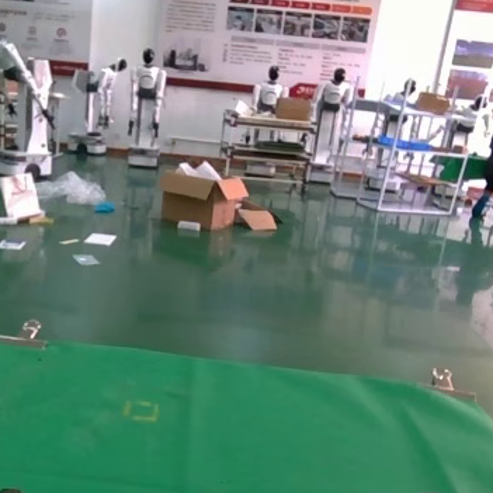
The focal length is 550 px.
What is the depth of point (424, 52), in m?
5.964
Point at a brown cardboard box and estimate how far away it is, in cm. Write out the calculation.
Position in the image: (197, 200)
Edges: (163, 197), (235, 205)
Apparent size = sqrt((235 - 163)^2 + (205 - 197)^2) = 72 px
Physical size: about 57.7 cm
Distance = focal length * physical size / apparent size = 550 * 57.7 / 72 = 440.8 cm
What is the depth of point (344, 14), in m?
6.027
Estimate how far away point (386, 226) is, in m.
5.327
